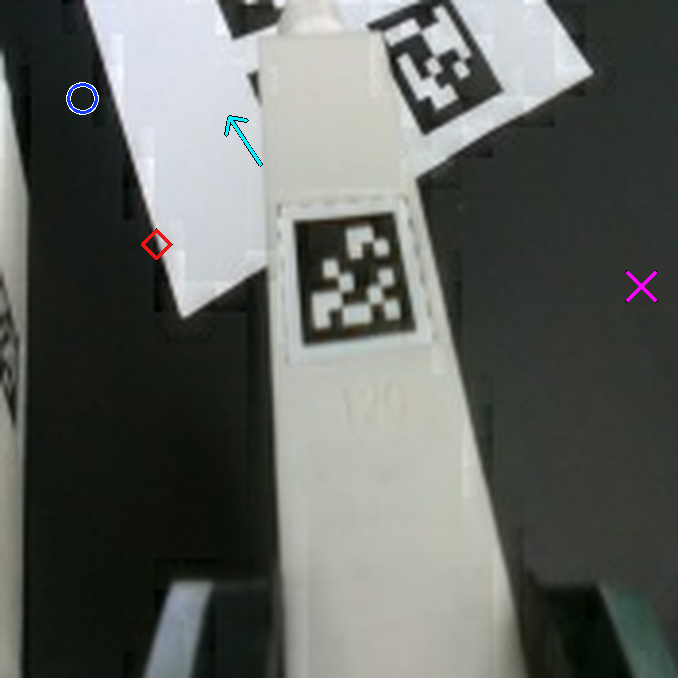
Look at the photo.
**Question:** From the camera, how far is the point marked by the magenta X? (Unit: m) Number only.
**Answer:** 0.243

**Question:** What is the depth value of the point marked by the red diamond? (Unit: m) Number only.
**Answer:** 0.223

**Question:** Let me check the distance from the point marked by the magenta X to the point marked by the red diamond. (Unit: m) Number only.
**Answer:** 0.191

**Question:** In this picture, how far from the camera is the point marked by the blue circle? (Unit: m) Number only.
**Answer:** 0.246

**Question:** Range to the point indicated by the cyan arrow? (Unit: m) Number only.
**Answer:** 0.251

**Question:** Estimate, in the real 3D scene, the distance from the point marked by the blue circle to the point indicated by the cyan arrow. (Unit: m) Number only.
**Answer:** 0.056

